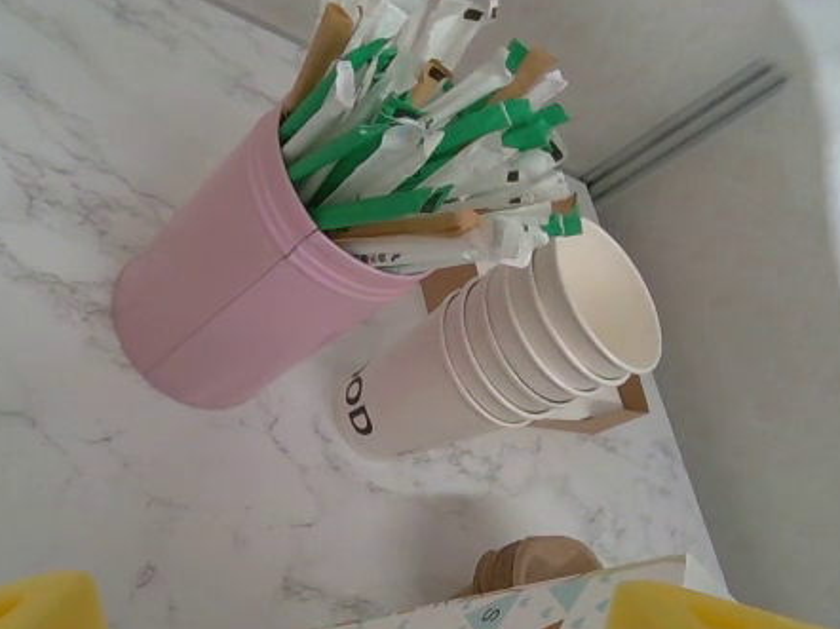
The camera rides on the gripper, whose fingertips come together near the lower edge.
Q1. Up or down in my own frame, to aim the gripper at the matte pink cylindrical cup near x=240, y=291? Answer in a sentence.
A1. Move the gripper down.

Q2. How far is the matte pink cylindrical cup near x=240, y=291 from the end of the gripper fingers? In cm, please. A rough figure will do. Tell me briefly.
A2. Roughly 26cm.

